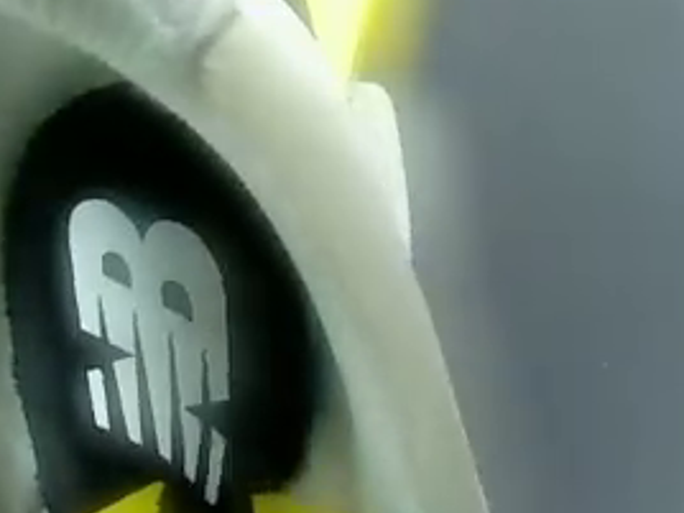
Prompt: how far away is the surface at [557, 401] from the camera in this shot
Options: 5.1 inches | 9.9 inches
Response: 5.1 inches

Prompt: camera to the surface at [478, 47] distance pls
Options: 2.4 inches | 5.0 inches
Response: 5.0 inches

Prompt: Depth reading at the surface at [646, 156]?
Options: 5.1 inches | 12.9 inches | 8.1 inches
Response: 5.1 inches

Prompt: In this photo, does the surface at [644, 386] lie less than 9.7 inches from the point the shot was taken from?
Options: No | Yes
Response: Yes

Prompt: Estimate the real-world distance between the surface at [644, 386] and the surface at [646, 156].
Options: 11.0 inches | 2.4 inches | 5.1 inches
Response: 2.4 inches

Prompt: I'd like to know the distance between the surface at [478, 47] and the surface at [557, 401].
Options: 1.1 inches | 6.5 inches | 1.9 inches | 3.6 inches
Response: 3.6 inches

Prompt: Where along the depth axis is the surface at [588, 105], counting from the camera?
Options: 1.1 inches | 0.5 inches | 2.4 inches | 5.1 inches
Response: 5.1 inches

